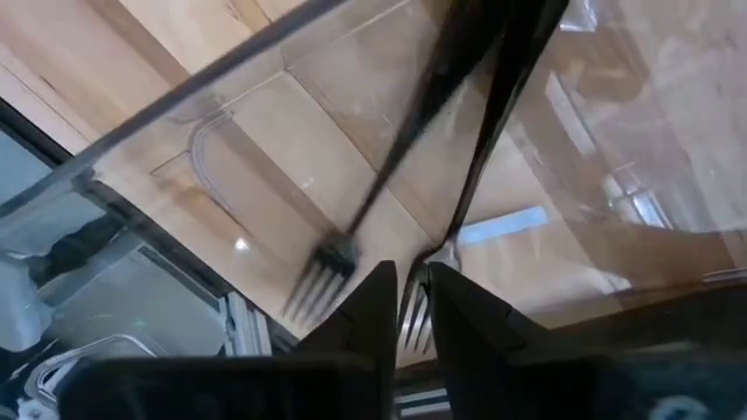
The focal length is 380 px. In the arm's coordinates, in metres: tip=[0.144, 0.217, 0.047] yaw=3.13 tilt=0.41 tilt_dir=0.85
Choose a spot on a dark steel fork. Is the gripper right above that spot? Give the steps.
Dark steel fork: at (475, 166)
Where the gripper would land: (445, 174)
Error right in the image ≈ 0.011 m
Error up in the image ≈ 0.005 m
Image right, in the arm's axes = (cos(yaw), sin(yaw)) = (cos(3.13), sin(3.13)) = (-1.000, 0.012)
Image up, in the arm's axes = (-sin(yaw), cos(yaw)) = (-0.012, -1.000)
Move = error right × image right + error up × image up = 0.011 × (-1.000, 0.012) + 0.005 × (-0.012, -1.000) = (-0.011, -0.005) m
Target = tip + move = (0.144, 0.217) + (-0.011, -0.005) = (0.133, 0.212) m
Length of the move = √((-0.011)² + (-0.005)²) = 0.012 m
Lined up (within 0.02 m)? 0.012 < 0.02, so yes
